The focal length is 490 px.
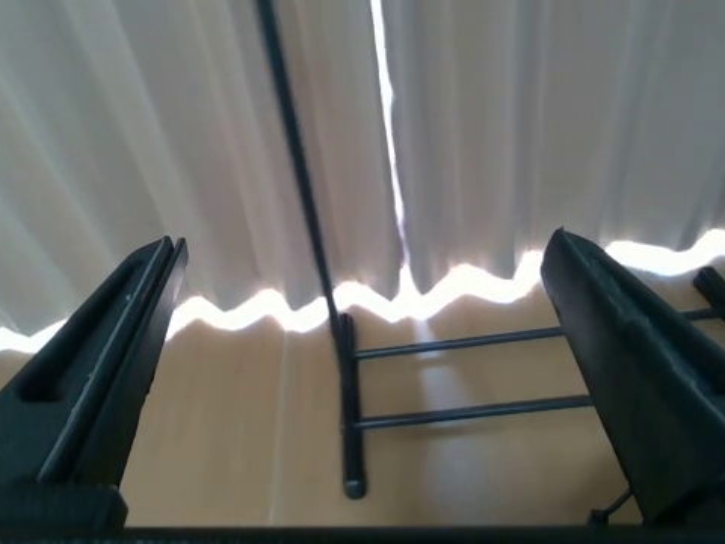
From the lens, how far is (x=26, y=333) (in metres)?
1.223

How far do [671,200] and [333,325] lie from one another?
0.718 metres

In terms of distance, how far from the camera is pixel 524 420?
0.905 metres

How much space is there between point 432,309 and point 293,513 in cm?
50.9

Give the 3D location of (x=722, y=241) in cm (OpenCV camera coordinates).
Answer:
(75.3, -6.5, 109.2)

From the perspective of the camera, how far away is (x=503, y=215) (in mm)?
1015

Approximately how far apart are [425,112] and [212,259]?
54.5 centimetres

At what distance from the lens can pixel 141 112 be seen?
0.846 metres

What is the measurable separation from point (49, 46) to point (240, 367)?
0.702 m

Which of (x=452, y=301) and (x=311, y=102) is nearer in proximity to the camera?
(x=311, y=102)

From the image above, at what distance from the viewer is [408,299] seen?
1.139 m

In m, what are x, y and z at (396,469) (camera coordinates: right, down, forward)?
(0.056, 0.342, 0.868)

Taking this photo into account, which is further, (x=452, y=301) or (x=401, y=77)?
(x=452, y=301)

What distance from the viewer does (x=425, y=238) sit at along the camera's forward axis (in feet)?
3.419

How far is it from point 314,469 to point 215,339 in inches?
16.58

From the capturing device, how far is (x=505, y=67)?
0.816 m

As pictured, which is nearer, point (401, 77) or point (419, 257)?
point (401, 77)

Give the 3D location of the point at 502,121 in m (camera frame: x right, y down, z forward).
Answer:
(0.240, -0.262, 0.882)

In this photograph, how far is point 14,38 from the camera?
0.750 meters

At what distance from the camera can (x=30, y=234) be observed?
101.5 centimetres

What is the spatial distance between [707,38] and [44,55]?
1069 millimetres
